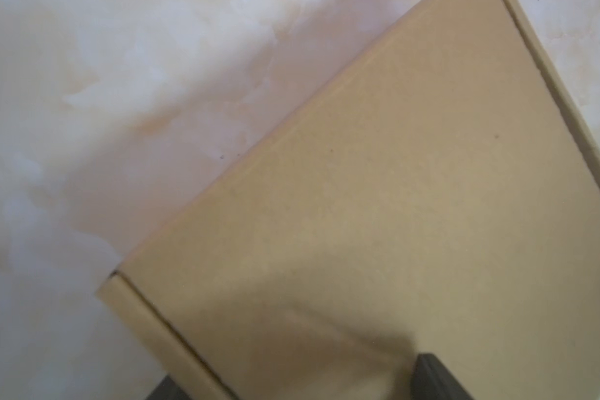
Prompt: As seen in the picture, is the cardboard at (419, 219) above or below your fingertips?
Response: above

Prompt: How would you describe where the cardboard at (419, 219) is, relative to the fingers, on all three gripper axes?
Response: right 3.3 cm / up 3.6 cm / forward 1.9 cm

